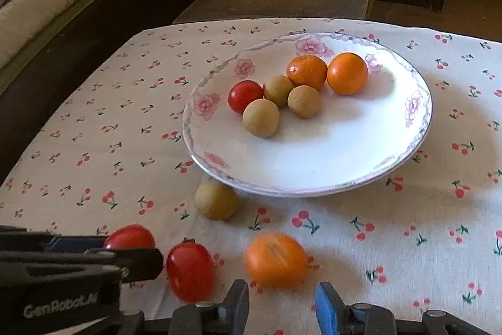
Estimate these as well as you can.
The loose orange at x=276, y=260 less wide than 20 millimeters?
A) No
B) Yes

A) No

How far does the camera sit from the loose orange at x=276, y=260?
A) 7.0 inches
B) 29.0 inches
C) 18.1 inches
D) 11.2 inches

A) 7.0 inches

